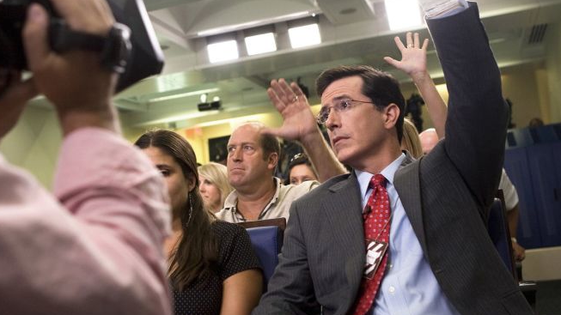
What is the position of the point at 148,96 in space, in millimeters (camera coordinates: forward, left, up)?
(11152, 2265, 1043)

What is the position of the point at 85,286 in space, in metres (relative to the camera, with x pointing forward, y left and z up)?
(0.59, 0.17, -0.12)

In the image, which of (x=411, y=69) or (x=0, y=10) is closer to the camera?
(x=0, y=10)

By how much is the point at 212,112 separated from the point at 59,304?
11743 mm

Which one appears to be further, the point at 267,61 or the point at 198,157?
the point at 198,157

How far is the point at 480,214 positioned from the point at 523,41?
323 inches

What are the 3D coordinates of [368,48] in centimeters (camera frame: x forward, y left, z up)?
(755, -101, 125)

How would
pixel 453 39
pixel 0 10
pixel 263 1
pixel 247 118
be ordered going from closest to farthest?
pixel 0 10 → pixel 453 39 → pixel 263 1 → pixel 247 118

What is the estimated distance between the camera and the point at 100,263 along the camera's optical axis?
1.96ft

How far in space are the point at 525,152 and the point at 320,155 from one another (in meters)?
6.75

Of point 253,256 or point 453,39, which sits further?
point 253,256

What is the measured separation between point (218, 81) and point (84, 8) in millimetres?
9060

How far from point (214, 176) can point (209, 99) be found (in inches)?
307

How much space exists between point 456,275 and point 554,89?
31.1 ft

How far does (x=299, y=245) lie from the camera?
1990 millimetres

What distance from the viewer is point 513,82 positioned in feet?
39.4

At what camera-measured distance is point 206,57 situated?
7821mm

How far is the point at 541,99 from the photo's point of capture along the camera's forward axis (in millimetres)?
11886

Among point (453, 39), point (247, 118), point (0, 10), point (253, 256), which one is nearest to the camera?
point (0, 10)

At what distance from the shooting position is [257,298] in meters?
2.04

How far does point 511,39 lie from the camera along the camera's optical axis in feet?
30.6

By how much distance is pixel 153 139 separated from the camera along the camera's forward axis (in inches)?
89.8

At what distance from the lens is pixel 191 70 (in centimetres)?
793
